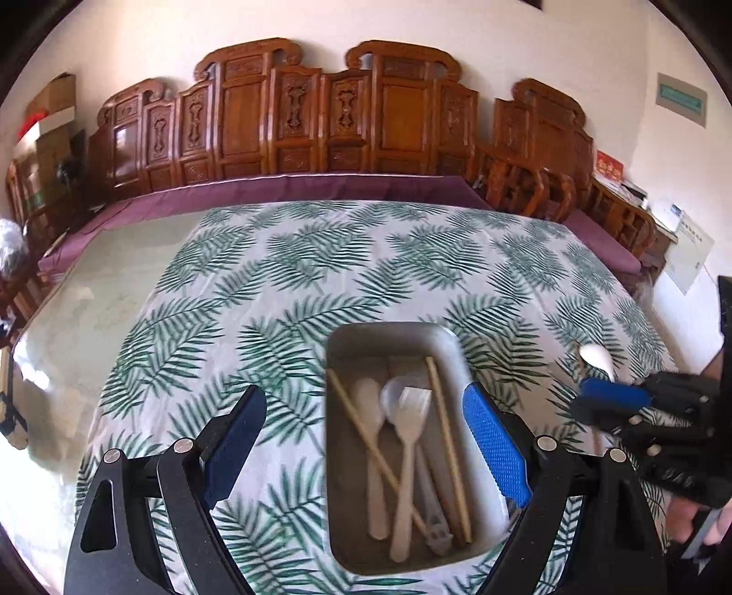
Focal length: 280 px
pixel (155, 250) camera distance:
0.428 meters.
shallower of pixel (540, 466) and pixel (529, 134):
Pixel (540, 466).
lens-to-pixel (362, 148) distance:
1.046 meters.
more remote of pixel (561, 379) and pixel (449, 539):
Pixel (561, 379).
